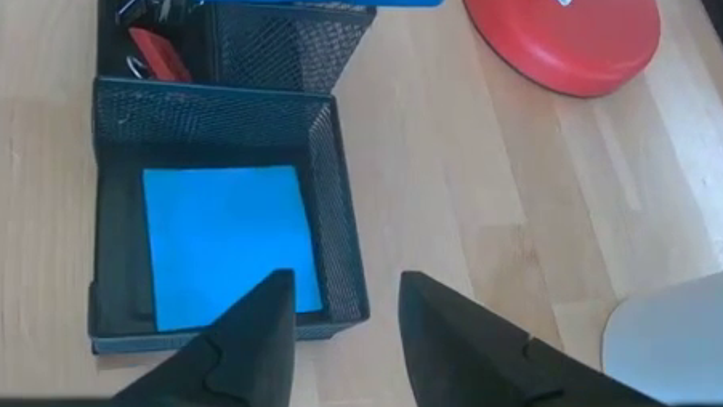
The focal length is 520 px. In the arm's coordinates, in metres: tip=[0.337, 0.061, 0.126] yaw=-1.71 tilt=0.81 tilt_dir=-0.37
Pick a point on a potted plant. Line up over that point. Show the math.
Potted plant: pixel (706, 346)
Spot straight below the gripper: (253, 384)
Offset right in the image ≈ 0.199 m
Offset up in the image ≈ 0.016 m
Image right, in the arm's axes = (cos(yaw), sin(yaw)) = (cos(-1.71), sin(-1.71)) = (-0.139, -0.990)
Image up, in the arm's axes = (-sin(yaw), cos(yaw)) = (0.990, -0.139)
Move = offset right * image right + offset up * image up = 0.199 * (-0.139, -0.990) + 0.016 * (0.990, -0.139) = (-0.012, -0.199) m
Goal = tip + move = (0.337, 0.061) + (-0.012, -0.199) = (0.325, -0.138) m
Length of the move = sqrt((-0.012)^2 + (-0.199)^2) = 0.199 m
Lined up to begin with (within 0.02 m)? 0.199 >= 0.02, so no
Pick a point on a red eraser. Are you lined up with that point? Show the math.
Red eraser: pixel (159, 52)
Spot straight below the gripper: (253, 384)
Offset right in the image ≈ -0.058 m
Offset up in the image ≈ 0.153 m
Image right, in the arm's axes = (cos(yaw), sin(yaw)) = (cos(-1.71), sin(-1.71)) = (-0.139, -0.990)
Image up, in the arm's axes = (-sin(yaw), cos(yaw)) = (0.990, -0.139)
Move = offset right * image right + offset up * image up = -0.058 * (-0.139, -0.990) + 0.153 * (0.990, -0.139) = (0.160, 0.036) m
Goal = tip + move = (0.337, 0.061) + (0.160, 0.036) = (0.497, 0.097) m
Length of the move = sqrt(0.160^2 + 0.036^2) = 0.164 m
Lined up (within 0.02 m)? 0.164 >= 0.02, so no
